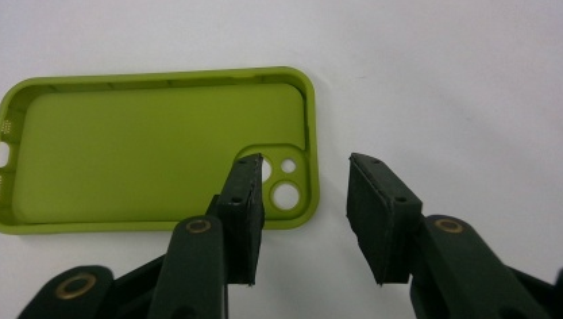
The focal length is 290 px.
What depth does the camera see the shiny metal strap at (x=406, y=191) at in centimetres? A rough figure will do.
shiny metal strap not found
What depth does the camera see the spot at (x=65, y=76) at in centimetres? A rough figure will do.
16
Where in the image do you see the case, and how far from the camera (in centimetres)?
(x=150, y=145), 15 centimeters
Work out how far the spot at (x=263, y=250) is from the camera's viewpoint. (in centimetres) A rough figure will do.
14
